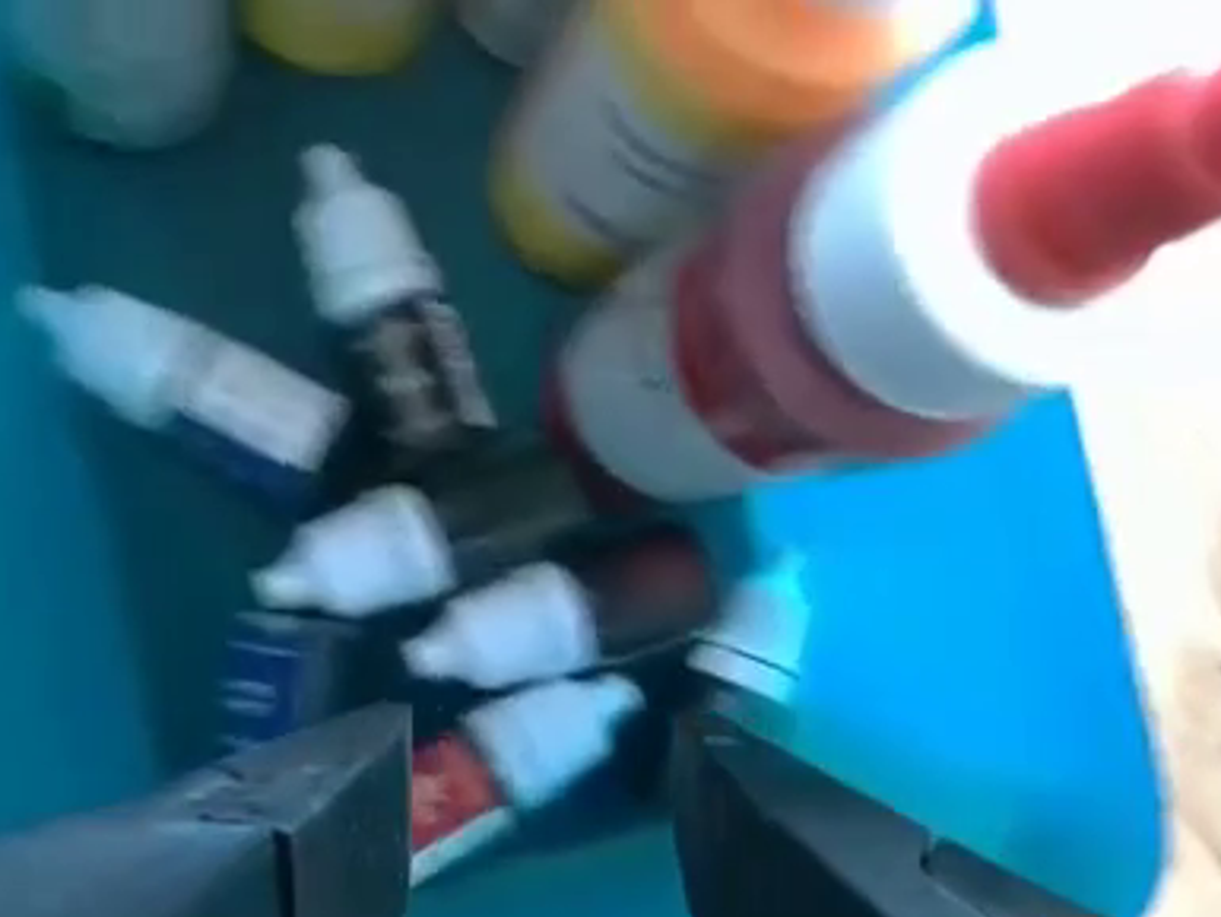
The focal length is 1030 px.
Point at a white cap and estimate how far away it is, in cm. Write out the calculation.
Position in the image: (369, 264)
Endpoints: (300, 248), (403, 207)
Size in the image = sqrt((403 - 300)^2 + (248 - 207)^2) = 111 px
True size ≈ 1.6 cm
Distance from the camera = focal length * true size / size in the image = 1030 * 1.6 / 111 = 14.8 cm
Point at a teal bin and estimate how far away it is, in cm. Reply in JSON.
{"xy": [80, 544], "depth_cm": 15.9}
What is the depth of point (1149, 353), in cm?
20.1
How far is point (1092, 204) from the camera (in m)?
0.075
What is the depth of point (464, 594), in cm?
15.0
